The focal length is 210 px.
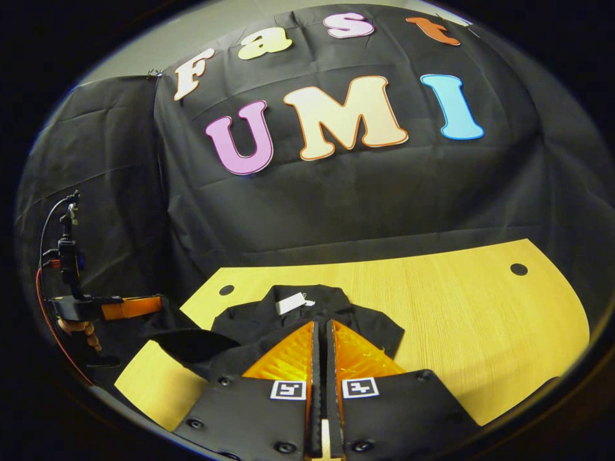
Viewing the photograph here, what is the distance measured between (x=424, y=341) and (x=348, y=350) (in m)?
0.254

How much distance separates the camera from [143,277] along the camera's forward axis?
0.638 meters

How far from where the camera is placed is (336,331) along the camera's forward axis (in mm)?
115

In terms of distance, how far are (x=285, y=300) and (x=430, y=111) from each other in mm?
724

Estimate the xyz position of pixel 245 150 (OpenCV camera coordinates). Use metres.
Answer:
(-0.209, -0.314, 0.652)

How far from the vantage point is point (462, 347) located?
0.203 metres

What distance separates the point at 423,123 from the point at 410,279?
1.656 ft

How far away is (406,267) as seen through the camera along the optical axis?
45.0 cm

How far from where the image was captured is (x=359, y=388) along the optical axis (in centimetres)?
5.6

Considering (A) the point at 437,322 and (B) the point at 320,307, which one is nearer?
(A) the point at 437,322

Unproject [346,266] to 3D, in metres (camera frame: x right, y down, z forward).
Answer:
(0.103, 0.103, 0.534)

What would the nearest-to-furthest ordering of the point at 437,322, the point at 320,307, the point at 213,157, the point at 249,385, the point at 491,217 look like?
the point at 249,385
the point at 437,322
the point at 320,307
the point at 491,217
the point at 213,157

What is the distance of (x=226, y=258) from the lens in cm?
86.7

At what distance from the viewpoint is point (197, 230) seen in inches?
33.35

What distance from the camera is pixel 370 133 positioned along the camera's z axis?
0.542 m

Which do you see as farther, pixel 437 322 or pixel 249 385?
pixel 437 322

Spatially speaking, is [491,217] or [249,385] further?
[491,217]

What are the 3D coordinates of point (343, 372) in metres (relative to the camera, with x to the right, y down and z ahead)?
(0.016, 0.071, 0.073)

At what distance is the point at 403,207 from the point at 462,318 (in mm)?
428

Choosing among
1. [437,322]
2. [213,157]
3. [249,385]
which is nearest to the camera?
[249,385]

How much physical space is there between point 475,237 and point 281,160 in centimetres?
71.4

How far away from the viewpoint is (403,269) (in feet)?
1.470

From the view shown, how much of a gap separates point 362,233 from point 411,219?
16.8cm
